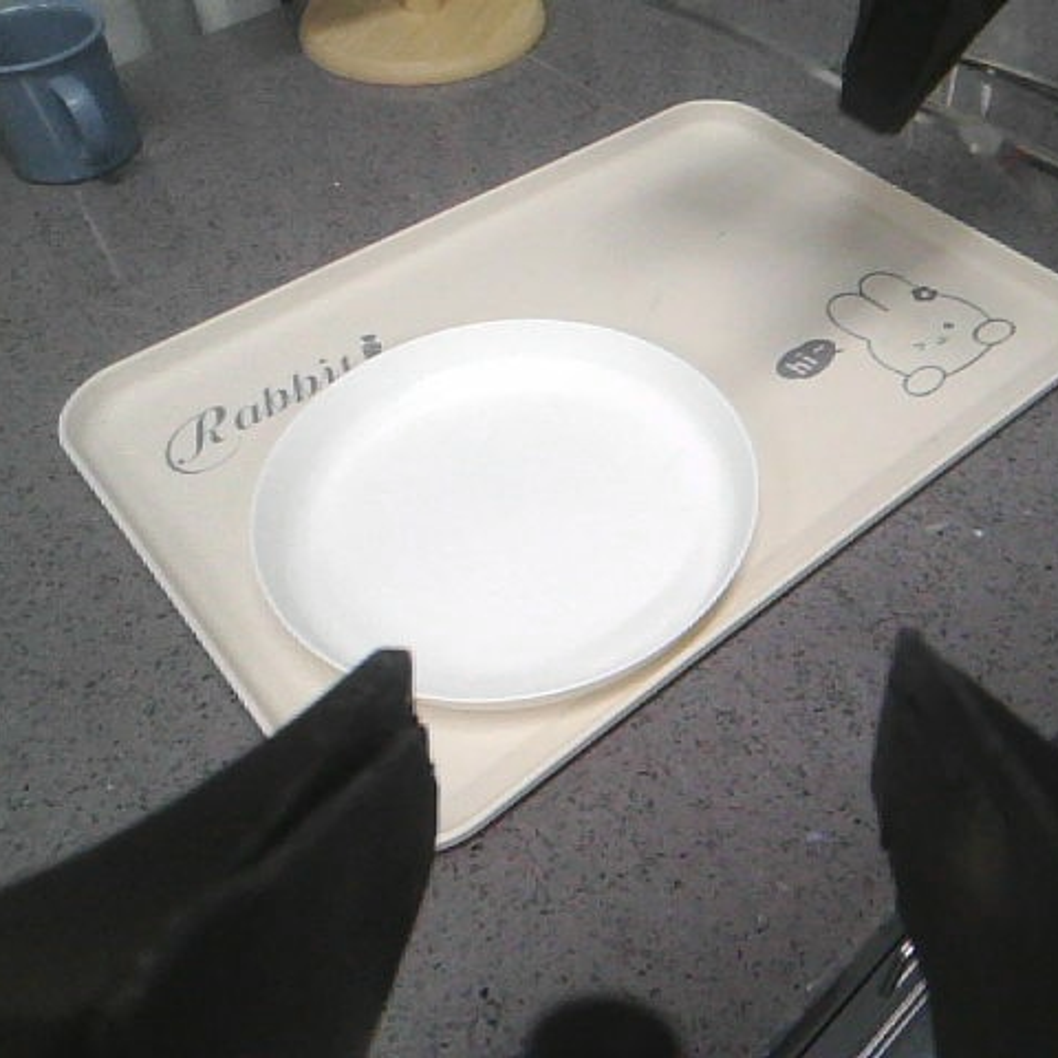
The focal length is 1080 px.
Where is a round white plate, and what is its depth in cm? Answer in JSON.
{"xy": [514, 501], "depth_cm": 41.1}
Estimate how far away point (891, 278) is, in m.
0.500
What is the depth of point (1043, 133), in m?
0.578
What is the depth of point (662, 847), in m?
0.325
